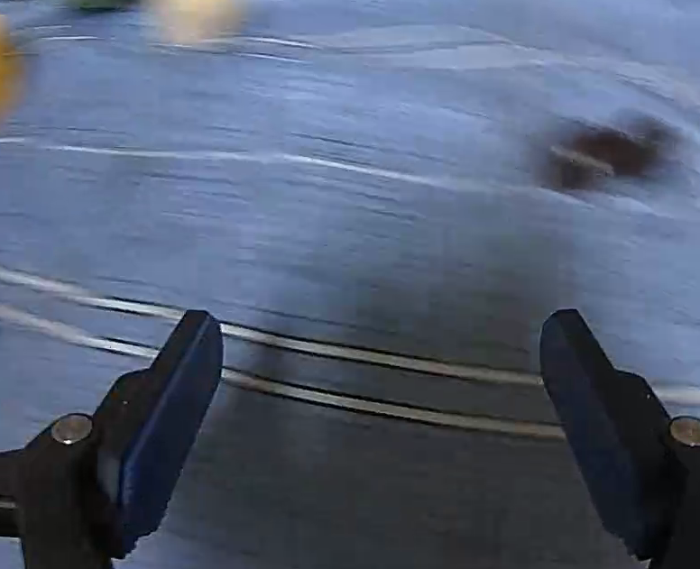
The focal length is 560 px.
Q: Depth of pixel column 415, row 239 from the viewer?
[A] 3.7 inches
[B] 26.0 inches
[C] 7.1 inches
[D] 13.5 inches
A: [C] 7.1 inches
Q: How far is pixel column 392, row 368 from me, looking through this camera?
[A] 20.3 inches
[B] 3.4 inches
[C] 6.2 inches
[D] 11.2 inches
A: [C] 6.2 inches
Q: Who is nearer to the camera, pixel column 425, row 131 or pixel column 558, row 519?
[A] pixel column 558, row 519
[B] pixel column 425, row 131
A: [A] pixel column 558, row 519
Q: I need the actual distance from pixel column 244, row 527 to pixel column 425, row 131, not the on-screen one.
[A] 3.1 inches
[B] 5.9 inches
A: [B] 5.9 inches
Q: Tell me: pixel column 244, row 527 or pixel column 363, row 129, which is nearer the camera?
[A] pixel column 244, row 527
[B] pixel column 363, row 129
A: [A] pixel column 244, row 527
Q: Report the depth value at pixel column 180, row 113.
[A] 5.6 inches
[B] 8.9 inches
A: [B] 8.9 inches
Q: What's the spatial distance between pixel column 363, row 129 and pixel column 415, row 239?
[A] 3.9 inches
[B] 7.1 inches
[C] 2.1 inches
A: [C] 2.1 inches
